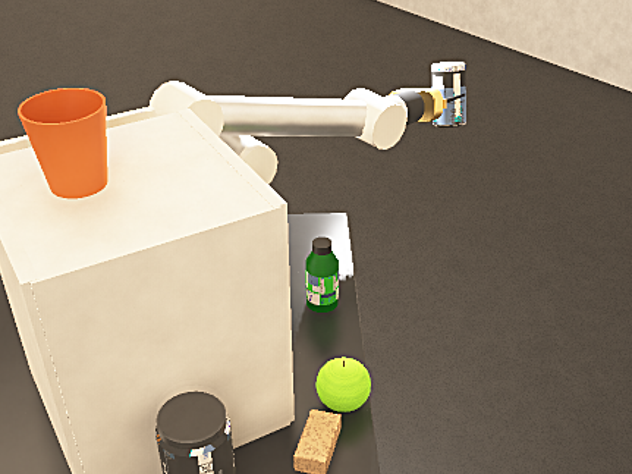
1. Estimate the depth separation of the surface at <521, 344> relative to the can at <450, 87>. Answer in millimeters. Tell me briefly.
About 848 mm.
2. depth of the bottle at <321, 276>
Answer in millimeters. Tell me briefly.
Roughly 1179 mm from the viewpoint.
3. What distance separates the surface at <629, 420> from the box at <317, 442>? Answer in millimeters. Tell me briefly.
Straight line: 1476 mm.
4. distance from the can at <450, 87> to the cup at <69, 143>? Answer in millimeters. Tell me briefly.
About 927 mm apart.
